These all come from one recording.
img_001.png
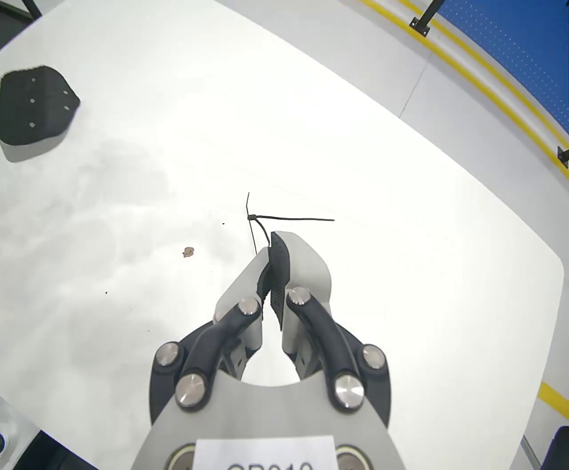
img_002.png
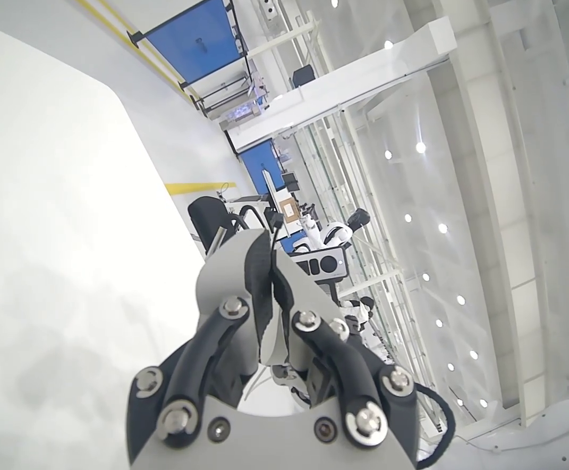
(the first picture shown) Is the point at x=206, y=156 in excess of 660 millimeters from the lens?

No.

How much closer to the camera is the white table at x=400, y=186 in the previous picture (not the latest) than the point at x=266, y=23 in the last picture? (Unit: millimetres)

4005

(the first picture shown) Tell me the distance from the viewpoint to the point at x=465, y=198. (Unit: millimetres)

333

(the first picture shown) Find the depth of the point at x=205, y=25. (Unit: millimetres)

314

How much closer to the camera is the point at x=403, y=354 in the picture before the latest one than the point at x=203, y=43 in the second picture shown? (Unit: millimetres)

2653

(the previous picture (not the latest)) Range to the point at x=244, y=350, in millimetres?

85

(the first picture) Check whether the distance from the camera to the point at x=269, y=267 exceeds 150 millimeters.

No.

